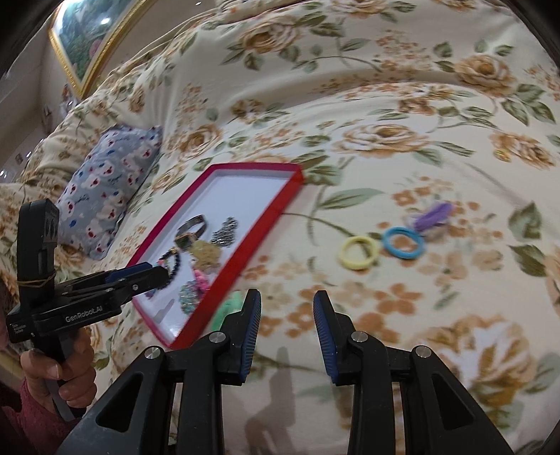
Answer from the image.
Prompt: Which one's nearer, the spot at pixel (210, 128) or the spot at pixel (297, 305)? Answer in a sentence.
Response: The nearer one is the spot at pixel (297, 305).

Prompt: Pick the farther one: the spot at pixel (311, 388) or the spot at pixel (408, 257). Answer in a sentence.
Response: The spot at pixel (408, 257) is further.

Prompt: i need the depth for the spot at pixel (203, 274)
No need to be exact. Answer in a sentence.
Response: I'd estimate 26 cm.

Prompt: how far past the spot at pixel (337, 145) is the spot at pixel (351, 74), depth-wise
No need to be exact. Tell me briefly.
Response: 8 cm behind.

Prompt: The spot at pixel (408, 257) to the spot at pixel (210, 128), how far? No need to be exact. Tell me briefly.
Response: ~65 cm

